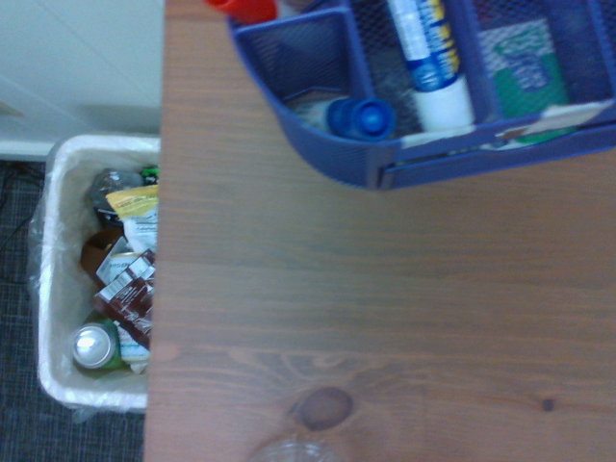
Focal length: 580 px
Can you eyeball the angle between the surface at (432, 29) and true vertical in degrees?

62

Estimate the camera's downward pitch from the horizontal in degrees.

85

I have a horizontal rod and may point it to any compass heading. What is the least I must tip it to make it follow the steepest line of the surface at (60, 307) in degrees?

79

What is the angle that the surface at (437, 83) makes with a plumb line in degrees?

54

